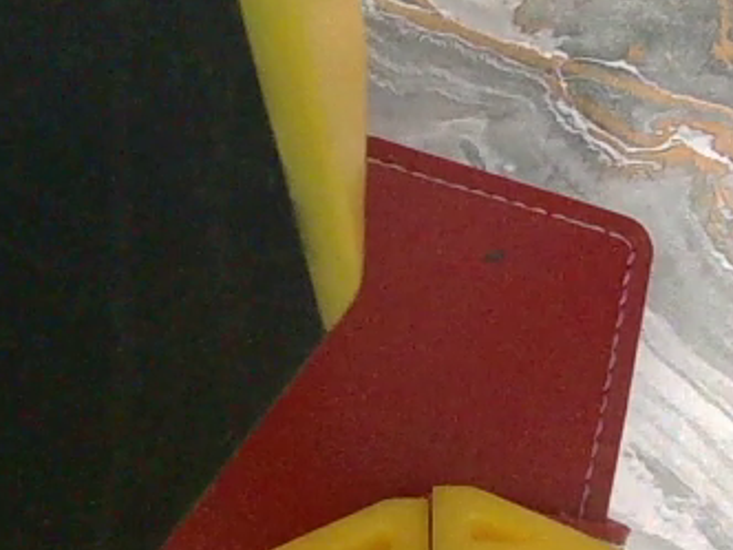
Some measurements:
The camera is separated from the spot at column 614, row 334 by 0.133 m.
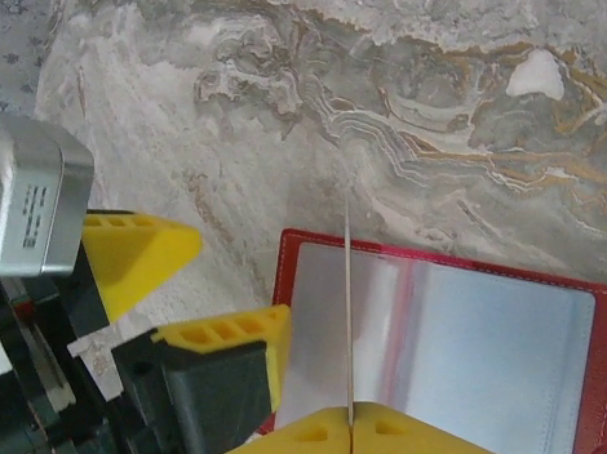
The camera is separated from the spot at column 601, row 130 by 0.161 m.
